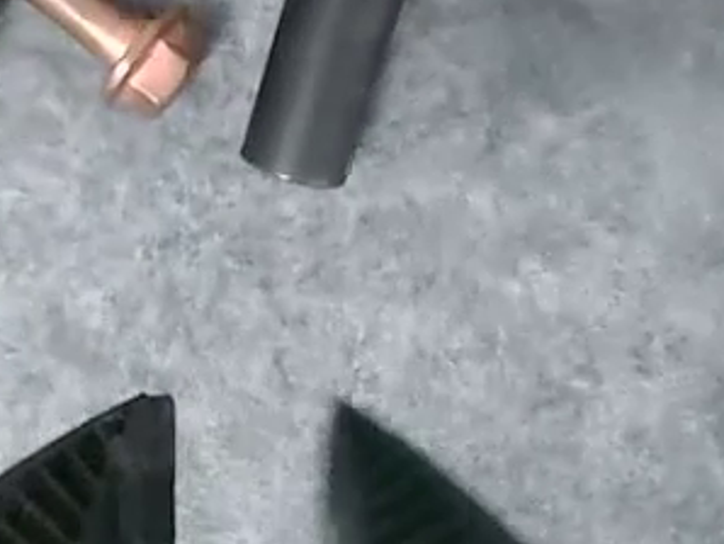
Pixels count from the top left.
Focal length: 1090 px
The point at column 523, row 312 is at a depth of 19.8 cm.
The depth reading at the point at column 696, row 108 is 18.8 cm.
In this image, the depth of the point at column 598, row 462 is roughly 20.7 cm.
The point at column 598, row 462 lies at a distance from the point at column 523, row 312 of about 3.3 cm.
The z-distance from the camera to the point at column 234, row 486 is 20.5 cm.
